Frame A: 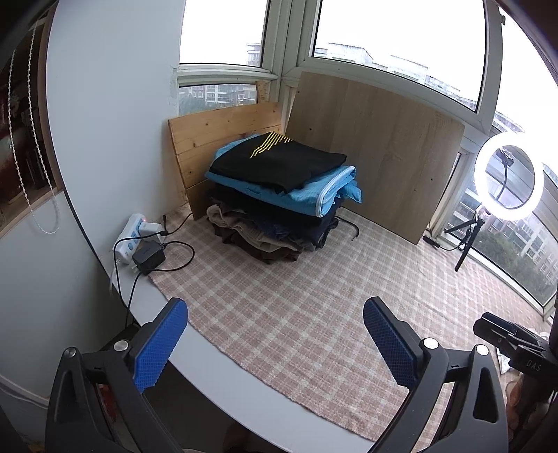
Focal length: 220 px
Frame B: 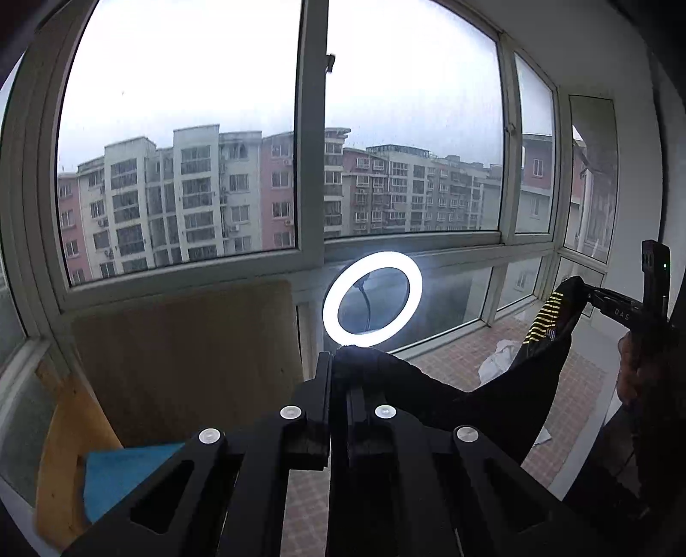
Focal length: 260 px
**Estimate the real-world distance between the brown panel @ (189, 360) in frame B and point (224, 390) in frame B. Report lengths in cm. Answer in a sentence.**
Measured point to point, the brown panel @ (189, 360) in frame B and point (224, 390) in frame B are 11.2 centimeters apart.

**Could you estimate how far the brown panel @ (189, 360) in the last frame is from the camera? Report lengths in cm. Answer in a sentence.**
The photo places the brown panel @ (189, 360) in the last frame at a depth of 48.6 centimeters.

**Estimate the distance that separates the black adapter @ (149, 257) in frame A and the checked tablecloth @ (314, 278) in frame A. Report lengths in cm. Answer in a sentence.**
The black adapter @ (149, 257) in frame A and the checked tablecloth @ (314, 278) in frame A sit about 35.2 centimeters from each other.

